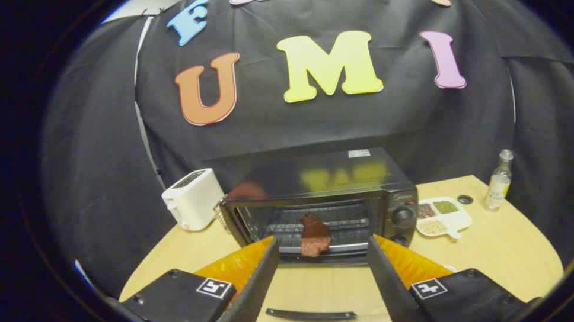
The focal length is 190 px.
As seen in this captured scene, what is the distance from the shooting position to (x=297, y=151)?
682 mm

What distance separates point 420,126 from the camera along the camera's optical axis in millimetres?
559

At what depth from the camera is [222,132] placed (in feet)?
2.360

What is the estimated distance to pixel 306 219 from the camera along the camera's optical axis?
39.9 centimetres

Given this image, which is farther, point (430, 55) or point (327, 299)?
point (430, 55)

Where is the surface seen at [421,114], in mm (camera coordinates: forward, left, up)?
(545, -473, 202)

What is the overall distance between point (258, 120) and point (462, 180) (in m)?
0.785

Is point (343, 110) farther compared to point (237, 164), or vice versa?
point (237, 164)

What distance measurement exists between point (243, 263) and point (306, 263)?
28.5 cm

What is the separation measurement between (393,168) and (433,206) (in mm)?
246

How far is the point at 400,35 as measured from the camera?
470 mm

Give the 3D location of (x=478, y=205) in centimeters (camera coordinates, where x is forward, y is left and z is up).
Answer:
(31.3, -52.5, -14.7)

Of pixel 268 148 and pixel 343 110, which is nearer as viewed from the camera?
pixel 343 110

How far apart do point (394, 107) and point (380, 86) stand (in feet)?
0.331

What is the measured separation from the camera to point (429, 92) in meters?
0.507

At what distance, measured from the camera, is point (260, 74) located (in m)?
0.640

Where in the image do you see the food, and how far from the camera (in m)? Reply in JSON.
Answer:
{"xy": [315, 235], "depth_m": 0.349}

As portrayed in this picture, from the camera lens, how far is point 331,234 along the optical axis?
37.2cm

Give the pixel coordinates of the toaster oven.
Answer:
(321, 203)
